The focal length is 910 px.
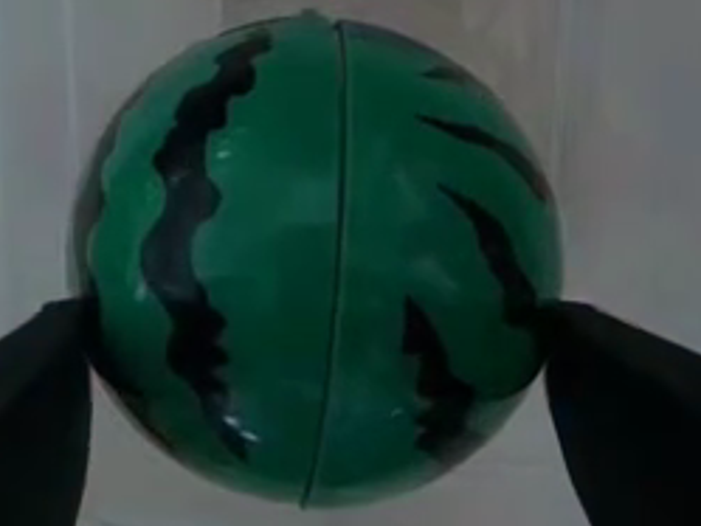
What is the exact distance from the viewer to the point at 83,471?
0.323 feet

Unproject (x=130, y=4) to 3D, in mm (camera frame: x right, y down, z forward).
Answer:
(-51, -60, 204)

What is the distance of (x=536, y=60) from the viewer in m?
0.205

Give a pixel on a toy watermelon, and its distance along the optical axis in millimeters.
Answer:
(316, 260), 91 millimeters

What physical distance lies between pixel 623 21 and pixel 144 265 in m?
0.146

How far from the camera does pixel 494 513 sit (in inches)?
8.99

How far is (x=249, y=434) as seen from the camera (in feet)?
0.316

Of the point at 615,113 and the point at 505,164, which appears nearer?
the point at 505,164

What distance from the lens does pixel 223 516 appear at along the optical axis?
23.1 cm

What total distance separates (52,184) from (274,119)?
0.137 meters

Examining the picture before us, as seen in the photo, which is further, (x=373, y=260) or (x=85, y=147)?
(x=85, y=147)

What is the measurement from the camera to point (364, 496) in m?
0.105

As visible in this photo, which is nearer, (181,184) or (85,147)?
(181,184)

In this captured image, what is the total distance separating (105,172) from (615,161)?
14.0 cm

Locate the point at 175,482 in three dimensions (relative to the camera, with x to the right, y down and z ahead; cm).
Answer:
(-4.4, 5.5, 22.9)

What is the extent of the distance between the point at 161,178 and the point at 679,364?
53 mm

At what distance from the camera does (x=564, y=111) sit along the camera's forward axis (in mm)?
207

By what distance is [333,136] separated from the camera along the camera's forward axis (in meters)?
0.093
